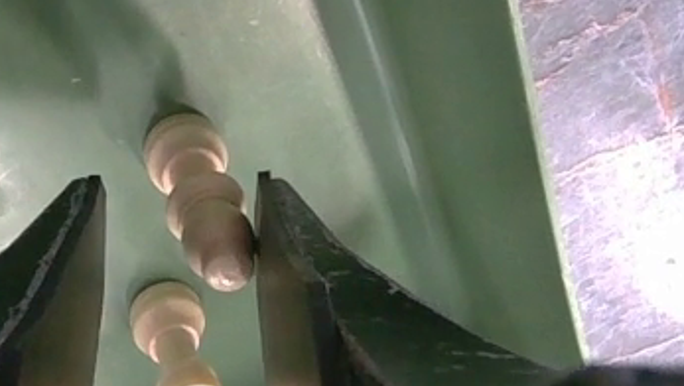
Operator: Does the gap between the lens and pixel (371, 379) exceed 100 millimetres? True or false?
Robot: False
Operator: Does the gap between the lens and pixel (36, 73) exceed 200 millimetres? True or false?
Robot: False
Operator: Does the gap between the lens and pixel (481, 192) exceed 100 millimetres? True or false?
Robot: True
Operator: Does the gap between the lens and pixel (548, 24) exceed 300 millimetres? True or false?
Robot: False
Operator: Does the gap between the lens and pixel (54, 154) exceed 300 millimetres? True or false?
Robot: False
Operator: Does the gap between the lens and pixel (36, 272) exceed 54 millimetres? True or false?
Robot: True
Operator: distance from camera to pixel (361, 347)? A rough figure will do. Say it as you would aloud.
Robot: Eighty millimetres
